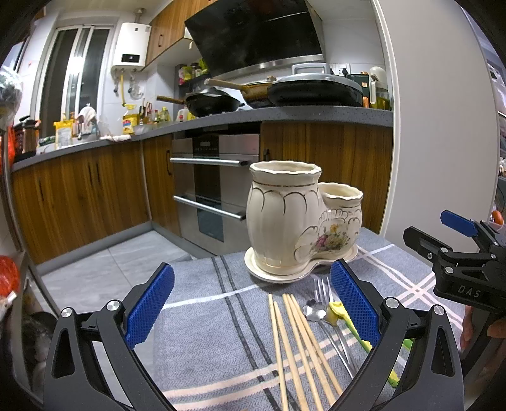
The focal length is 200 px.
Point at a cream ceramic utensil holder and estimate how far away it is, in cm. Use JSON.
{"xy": [294, 221], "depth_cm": 20.3}
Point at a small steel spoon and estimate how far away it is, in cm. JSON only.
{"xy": [314, 310], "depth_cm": 19.8}
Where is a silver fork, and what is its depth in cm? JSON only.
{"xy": [332, 316], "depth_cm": 18.9}
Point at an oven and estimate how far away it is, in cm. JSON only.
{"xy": [215, 176], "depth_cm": 83.3}
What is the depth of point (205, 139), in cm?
80.8
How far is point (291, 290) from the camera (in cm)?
23.9
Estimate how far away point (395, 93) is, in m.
0.279
